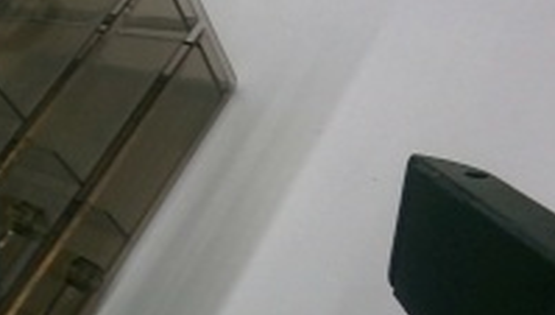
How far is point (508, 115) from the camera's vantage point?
8.49 inches

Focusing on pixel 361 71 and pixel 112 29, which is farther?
pixel 361 71

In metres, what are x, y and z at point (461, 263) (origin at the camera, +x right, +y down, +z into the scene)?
(0.027, 0.016, 0.096)

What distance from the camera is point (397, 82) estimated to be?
238mm

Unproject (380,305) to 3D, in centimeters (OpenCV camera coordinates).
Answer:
(2.9, 4.4, 18.4)

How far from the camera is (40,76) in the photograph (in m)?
0.171

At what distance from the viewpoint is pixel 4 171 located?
0.165 meters

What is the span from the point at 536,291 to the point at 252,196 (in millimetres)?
146

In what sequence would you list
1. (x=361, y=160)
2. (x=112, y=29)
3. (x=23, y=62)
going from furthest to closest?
(x=361, y=160) > (x=112, y=29) > (x=23, y=62)

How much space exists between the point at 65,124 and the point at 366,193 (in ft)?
0.332

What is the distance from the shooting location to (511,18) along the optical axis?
9.55 inches

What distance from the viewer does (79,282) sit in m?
0.195

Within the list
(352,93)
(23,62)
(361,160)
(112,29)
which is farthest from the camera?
(352,93)

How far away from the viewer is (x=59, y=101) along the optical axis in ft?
0.588

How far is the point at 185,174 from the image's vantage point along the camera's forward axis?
0.238 m

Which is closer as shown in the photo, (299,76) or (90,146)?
(90,146)

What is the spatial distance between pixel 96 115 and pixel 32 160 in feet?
0.094

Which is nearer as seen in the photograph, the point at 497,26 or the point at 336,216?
the point at 336,216

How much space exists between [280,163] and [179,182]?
0.131 ft

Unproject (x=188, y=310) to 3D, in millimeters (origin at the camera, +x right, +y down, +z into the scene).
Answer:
(-30, 51, 198)

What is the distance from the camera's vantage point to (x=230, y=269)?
205mm

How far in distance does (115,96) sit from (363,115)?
0.090m

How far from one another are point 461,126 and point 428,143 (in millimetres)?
12
